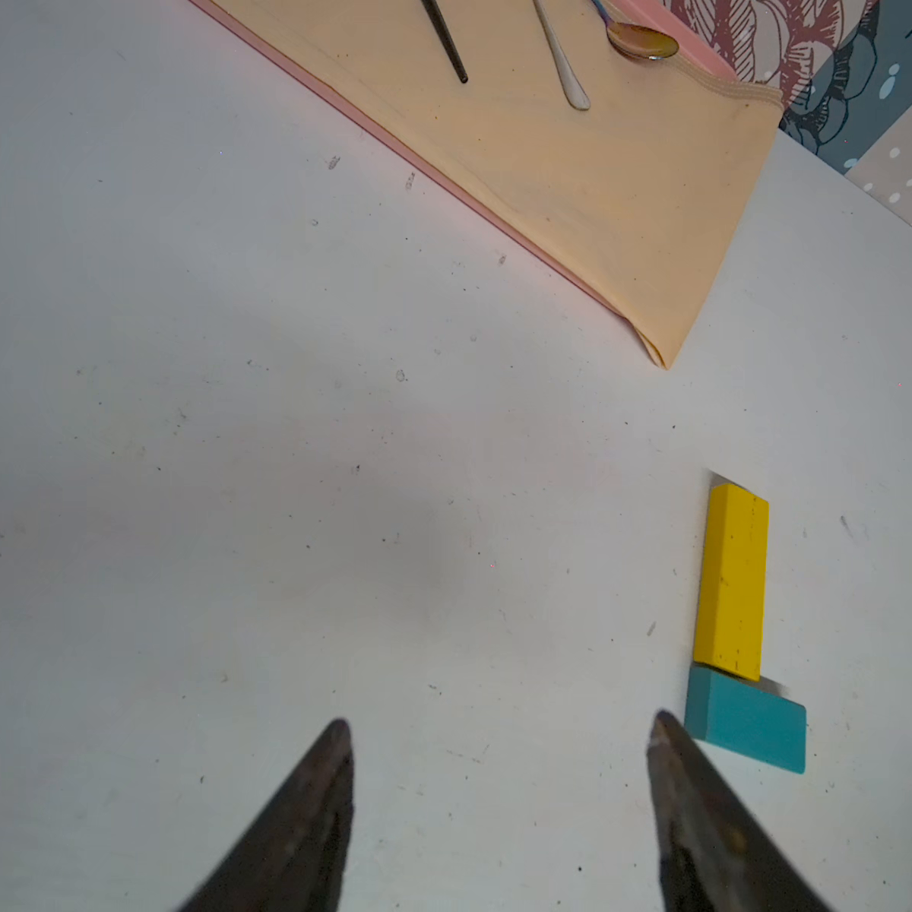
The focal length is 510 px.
Side to side, the width of the yellow block seen at (x=736, y=546) is about 0.033 m.
Tip to tip, the teal block seen at (x=736, y=717) measures about 0.062 m.
The physical length of the yellow block seen at (x=736, y=546) comes to roughly 0.091 m.
The depth of the teal block seen at (x=736, y=717) is 0.238 m.
